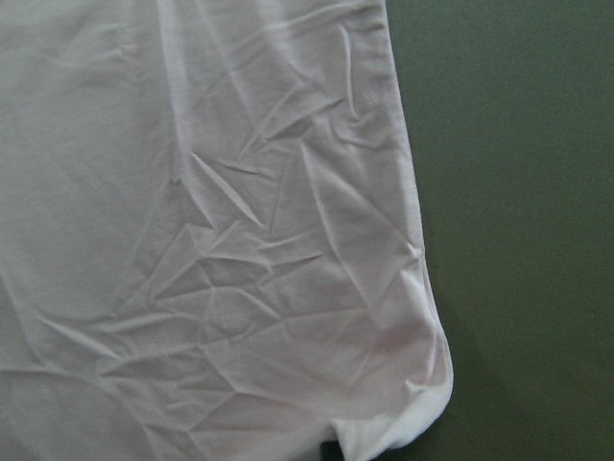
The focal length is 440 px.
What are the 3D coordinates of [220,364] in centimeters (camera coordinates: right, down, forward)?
(-4.1, 6.3, 20.6)

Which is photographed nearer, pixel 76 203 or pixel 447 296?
pixel 447 296

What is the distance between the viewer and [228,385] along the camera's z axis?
8.05 inches

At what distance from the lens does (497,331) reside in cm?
18.9

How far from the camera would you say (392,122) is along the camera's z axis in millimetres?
200

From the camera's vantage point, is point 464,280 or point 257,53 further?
point 257,53

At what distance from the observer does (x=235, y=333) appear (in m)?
0.206

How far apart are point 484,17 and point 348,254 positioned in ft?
0.404

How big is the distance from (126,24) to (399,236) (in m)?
0.171

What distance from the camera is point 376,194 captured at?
0.199 metres

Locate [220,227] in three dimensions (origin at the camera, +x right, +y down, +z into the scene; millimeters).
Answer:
(-41, -1, 209)

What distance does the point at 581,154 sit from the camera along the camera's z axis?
0.188 metres

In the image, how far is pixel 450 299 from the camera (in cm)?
19.3

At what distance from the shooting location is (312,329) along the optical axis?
20.1 centimetres

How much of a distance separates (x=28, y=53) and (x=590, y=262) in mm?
290

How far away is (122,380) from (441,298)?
0.506ft

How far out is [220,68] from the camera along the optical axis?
0.216m

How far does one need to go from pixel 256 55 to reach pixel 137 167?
7.9 cm

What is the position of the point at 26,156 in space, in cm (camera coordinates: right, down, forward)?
(-14.6, -3.8, 22.9)

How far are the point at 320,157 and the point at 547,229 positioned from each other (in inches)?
4.03

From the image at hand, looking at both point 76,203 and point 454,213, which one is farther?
point 76,203
